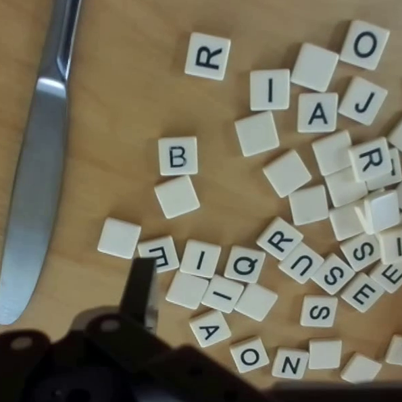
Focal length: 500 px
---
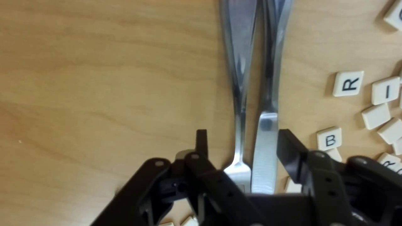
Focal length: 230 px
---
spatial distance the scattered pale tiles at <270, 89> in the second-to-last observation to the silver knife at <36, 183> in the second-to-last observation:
12.3 cm.
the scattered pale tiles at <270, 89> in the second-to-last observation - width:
1.9 cm.
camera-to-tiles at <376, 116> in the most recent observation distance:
18.5 cm.
